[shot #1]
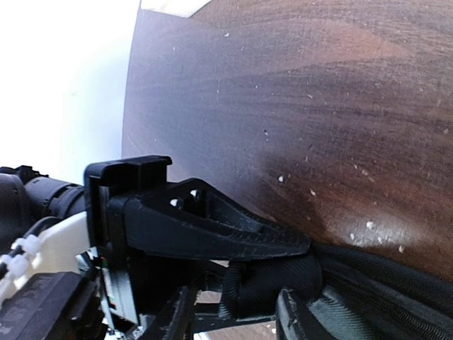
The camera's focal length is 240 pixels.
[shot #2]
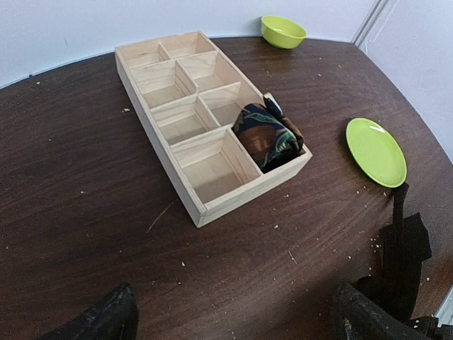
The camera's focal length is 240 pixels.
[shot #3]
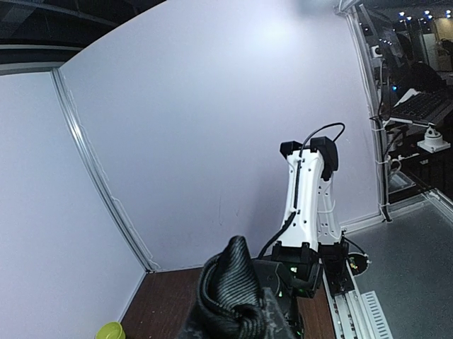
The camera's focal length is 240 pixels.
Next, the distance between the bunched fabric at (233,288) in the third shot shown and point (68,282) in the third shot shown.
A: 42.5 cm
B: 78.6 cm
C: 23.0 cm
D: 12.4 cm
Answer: B
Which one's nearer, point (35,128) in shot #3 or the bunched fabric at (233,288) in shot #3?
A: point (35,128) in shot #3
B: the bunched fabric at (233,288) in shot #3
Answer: B
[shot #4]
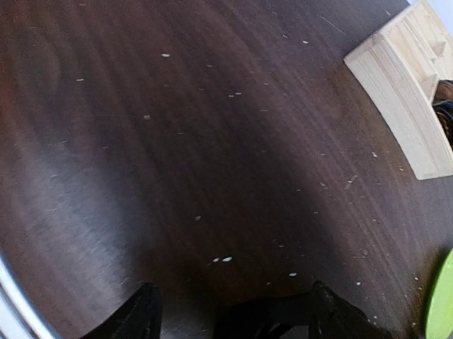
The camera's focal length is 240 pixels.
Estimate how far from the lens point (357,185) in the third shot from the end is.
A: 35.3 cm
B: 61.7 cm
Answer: A
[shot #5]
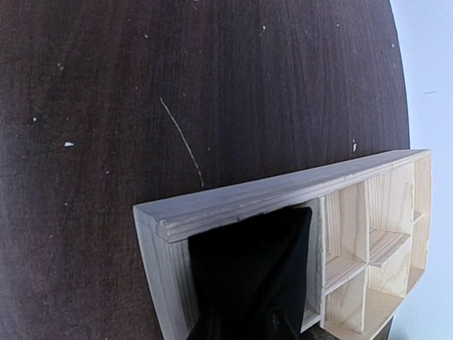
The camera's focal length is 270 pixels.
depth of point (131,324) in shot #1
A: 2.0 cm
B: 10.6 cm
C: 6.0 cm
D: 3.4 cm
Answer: B
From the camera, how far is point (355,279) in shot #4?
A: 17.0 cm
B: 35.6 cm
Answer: A
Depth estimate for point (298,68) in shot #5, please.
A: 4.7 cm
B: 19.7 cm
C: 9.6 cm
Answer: B
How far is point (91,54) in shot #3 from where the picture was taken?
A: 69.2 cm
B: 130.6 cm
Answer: A
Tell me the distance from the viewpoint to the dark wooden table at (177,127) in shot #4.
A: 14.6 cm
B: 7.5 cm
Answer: A
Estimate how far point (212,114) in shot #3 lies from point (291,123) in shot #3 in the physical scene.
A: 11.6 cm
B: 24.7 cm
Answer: B
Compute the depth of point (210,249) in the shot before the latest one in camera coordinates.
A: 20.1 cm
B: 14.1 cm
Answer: B
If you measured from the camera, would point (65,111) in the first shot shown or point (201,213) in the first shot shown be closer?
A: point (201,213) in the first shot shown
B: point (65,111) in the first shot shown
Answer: A
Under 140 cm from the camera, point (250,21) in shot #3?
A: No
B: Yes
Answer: B
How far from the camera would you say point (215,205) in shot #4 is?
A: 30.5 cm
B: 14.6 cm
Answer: B
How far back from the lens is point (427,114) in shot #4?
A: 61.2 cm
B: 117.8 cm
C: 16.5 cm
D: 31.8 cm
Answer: C
